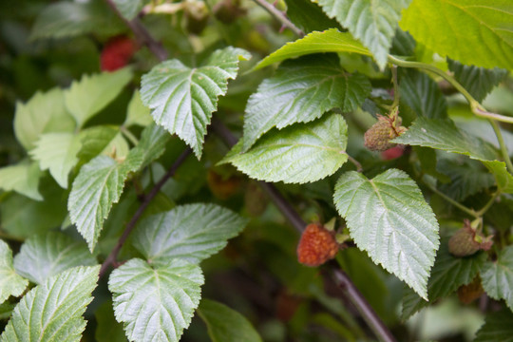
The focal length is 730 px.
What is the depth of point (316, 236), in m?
0.329
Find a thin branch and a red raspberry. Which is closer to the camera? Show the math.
Thin branch: pixel (142, 210), depth ≈ 36.0 cm
Red raspberry: pixel (316, 246), depth ≈ 32.6 cm
Depths: 32.6 < 36.0
Closer: red raspberry
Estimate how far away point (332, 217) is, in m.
0.344
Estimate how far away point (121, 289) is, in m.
0.303
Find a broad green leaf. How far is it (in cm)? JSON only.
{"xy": [390, 223], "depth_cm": 29.3}
